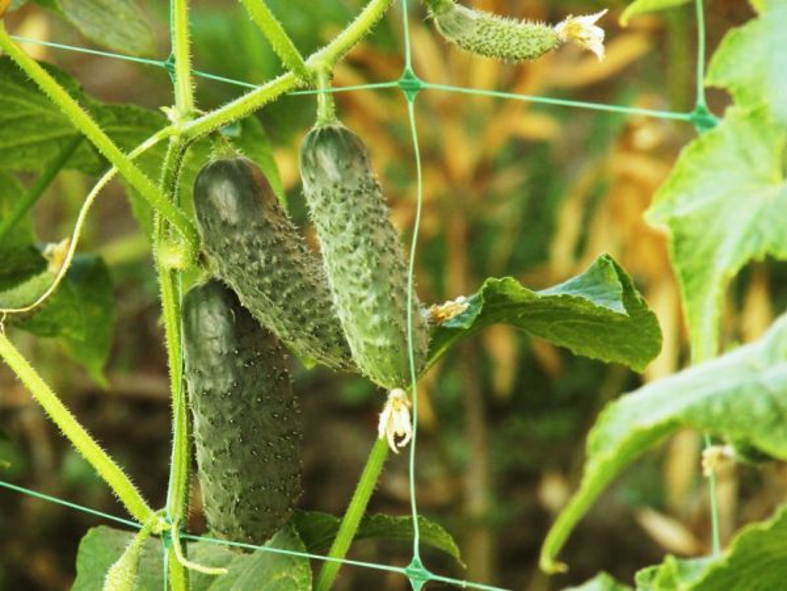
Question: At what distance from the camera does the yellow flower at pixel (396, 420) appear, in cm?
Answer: About 72.2 centimeters.

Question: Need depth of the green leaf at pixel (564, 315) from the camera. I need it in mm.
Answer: About 806 millimeters.

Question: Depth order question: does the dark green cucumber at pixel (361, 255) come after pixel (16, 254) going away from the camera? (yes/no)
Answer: No.

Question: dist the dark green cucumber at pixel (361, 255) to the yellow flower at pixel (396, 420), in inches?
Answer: About 2.4 inches.

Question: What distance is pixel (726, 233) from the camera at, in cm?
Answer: About 66.1 centimeters.

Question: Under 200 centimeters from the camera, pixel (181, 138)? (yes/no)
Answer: Yes.

